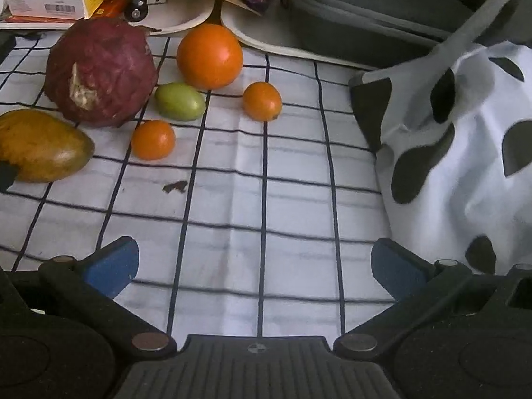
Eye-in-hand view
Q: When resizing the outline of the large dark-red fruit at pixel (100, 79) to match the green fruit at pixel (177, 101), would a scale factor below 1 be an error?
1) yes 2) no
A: 2
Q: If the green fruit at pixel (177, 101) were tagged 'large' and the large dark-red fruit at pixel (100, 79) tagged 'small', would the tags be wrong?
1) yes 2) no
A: 1
